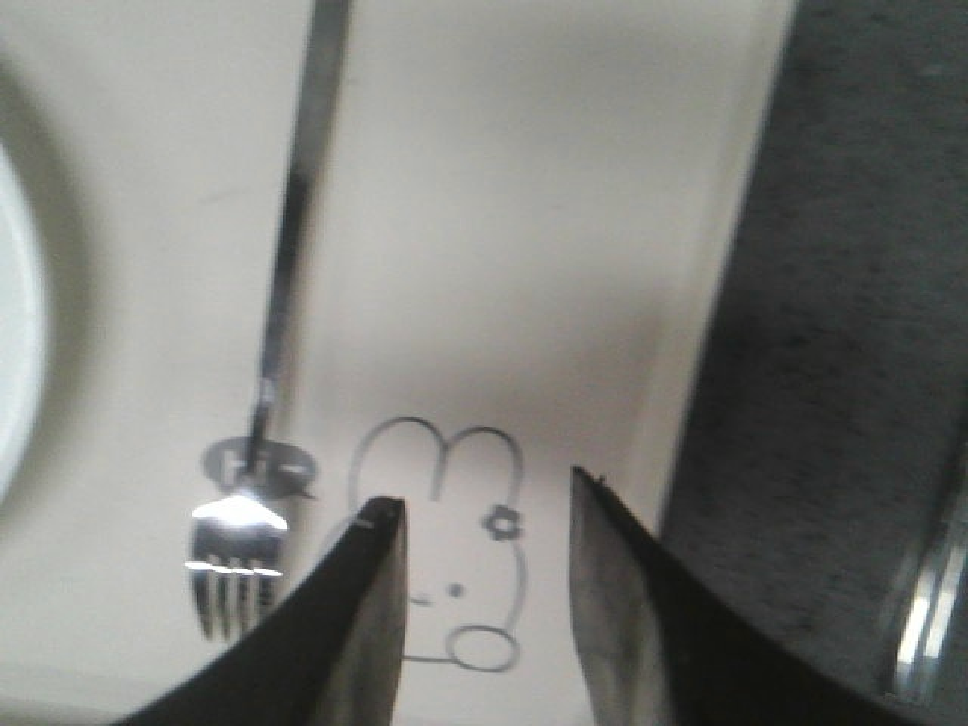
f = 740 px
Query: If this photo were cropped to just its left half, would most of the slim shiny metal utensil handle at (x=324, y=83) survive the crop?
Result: yes
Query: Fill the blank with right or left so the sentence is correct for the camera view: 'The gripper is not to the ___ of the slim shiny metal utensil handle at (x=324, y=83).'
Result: left
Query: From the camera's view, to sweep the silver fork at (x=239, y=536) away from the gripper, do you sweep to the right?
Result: no
